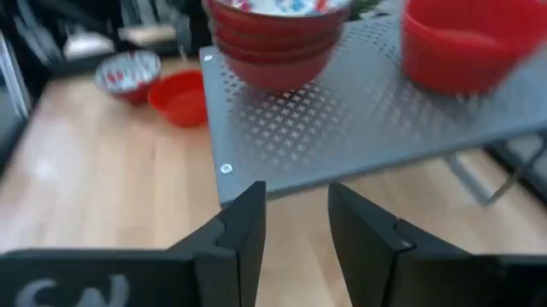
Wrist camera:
1. Depth reading at pixel <389, 123>, in inches?
10.6
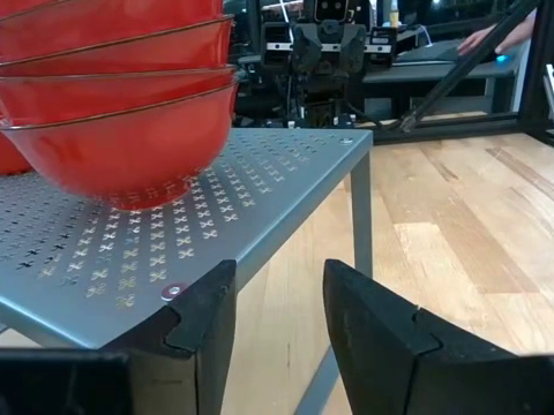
2. Depth reading at pixel <347, 151>, in inches?
9.7
